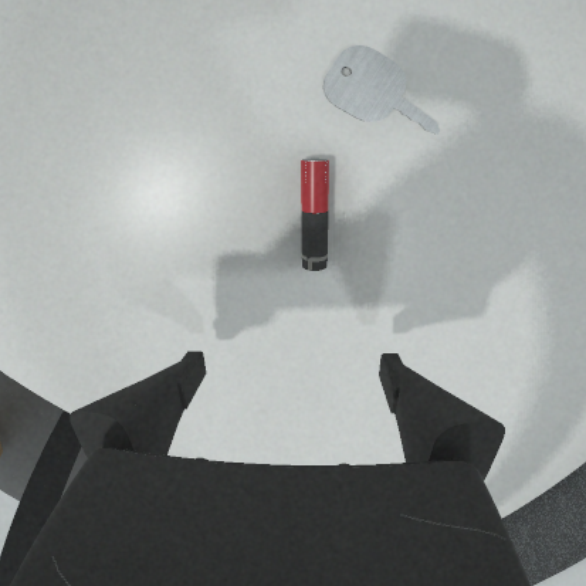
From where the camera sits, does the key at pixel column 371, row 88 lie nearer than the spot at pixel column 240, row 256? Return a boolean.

true

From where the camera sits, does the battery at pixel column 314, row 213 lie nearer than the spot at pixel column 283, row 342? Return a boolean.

true

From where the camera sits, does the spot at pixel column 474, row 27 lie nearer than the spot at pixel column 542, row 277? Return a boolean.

true

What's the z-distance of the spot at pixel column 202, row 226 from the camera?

131 millimeters

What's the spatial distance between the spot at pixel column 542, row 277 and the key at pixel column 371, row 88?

132 millimeters

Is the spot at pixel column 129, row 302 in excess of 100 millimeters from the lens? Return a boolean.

true

